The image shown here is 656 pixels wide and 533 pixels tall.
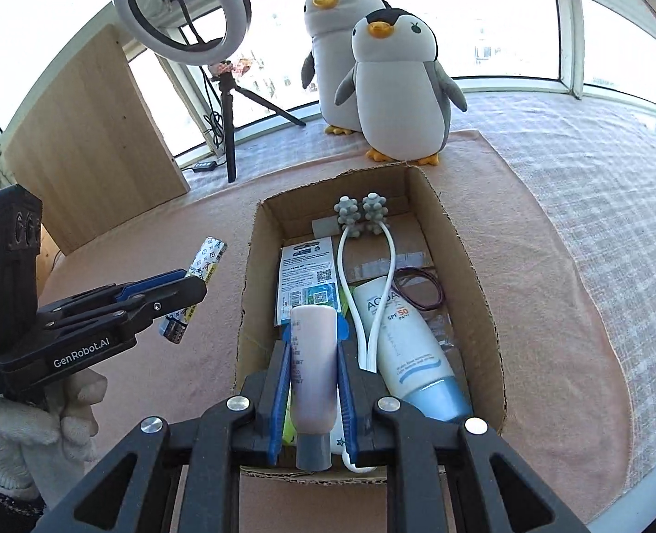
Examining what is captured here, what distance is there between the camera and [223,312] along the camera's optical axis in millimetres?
303

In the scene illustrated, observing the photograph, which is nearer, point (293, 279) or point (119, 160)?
point (293, 279)

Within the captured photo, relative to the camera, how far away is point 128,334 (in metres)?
0.114

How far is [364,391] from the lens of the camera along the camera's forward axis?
0.287ft

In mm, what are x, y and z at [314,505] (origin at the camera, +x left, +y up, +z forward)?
(8, -185, 165)

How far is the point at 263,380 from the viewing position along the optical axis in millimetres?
92

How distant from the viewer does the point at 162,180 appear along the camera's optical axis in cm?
49.3

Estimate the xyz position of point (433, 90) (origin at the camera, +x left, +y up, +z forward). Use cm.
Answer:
(-12.9, 21.1, 27.9)

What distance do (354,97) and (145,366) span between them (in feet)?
1.575

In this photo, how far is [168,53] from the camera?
332mm

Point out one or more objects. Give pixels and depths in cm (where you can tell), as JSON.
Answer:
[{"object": "wooden board", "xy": [94, 139], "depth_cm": 40.6}, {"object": "ring light", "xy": [182, 5]}]

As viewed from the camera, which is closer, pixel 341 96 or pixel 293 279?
pixel 293 279

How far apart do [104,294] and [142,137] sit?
427 millimetres

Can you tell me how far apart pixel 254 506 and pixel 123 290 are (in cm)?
20.3

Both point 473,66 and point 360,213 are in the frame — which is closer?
point 360,213

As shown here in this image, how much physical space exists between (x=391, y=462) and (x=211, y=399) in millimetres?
235

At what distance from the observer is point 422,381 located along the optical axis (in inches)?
6.59

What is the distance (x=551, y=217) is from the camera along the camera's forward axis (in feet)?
0.849
